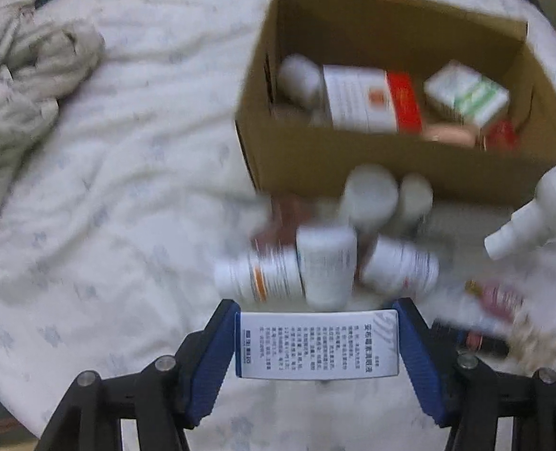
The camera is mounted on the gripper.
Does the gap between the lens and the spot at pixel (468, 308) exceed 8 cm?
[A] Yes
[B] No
A
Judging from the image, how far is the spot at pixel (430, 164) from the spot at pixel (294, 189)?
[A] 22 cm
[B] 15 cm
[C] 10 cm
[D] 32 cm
C
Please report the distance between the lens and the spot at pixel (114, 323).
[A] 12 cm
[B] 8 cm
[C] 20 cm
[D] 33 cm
C
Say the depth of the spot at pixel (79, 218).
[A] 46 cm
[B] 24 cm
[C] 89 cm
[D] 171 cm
B
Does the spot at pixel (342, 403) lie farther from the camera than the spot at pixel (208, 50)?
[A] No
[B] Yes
A
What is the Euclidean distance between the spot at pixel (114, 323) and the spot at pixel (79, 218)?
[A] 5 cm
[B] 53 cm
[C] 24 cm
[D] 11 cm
D
